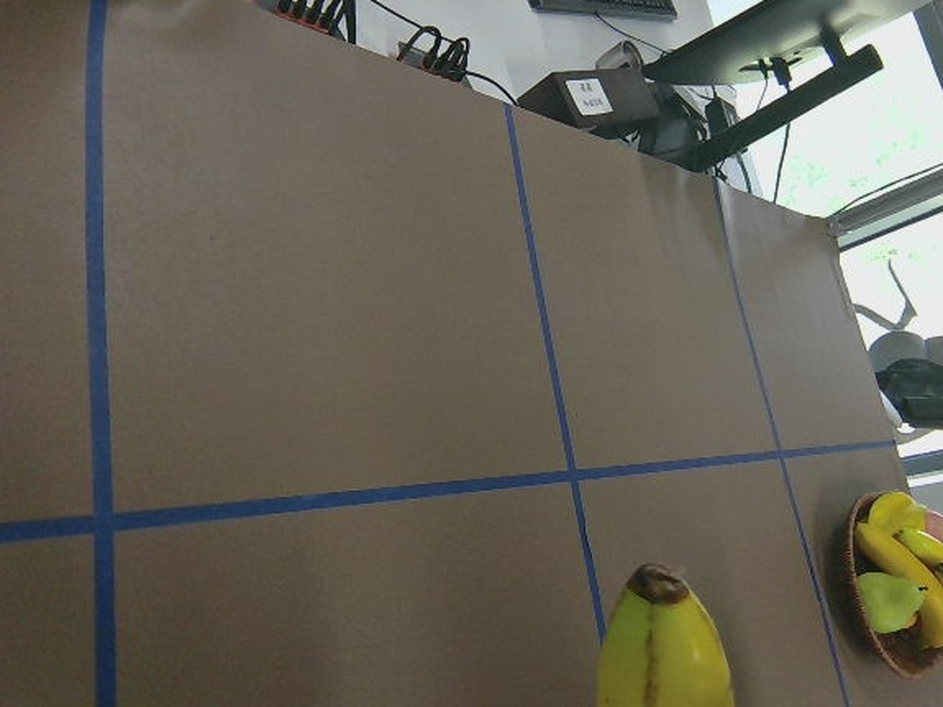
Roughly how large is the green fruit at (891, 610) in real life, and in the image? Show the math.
Real span ≈ 6.5 cm
Endpoints: (891, 576), (891, 632)
Span in the image = 632 - 576 = 56 px
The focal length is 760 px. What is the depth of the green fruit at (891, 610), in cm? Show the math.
Depth = focal length × real span / span in the image = 760 × 6.5 / 56 = 88.2 cm
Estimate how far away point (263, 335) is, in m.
0.523
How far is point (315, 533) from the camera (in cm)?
50.4
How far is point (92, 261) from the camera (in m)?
0.461
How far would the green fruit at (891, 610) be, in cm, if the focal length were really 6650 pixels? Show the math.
Depth = focal length × real span / span in the image = 6650 × 6.5 / 56 = 771.9 cm
